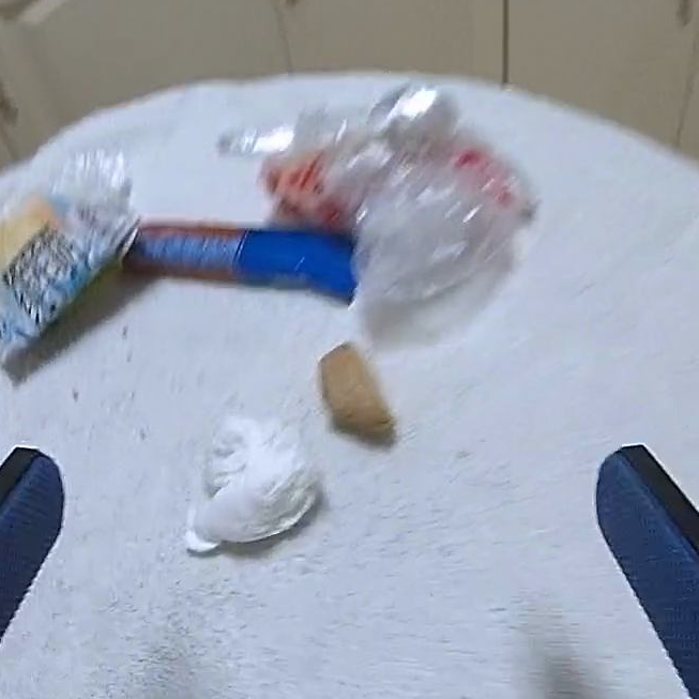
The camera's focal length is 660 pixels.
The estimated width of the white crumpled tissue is 1.4 inches.
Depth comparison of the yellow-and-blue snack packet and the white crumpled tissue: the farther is the yellow-and-blue snack packet.
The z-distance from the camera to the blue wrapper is 10.5 inches.
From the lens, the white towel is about 6.6 inches away.
